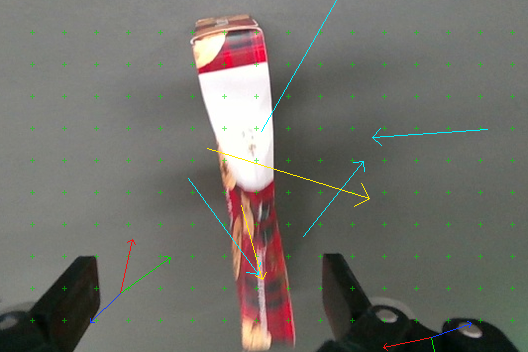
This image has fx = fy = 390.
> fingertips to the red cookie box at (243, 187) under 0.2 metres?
yep
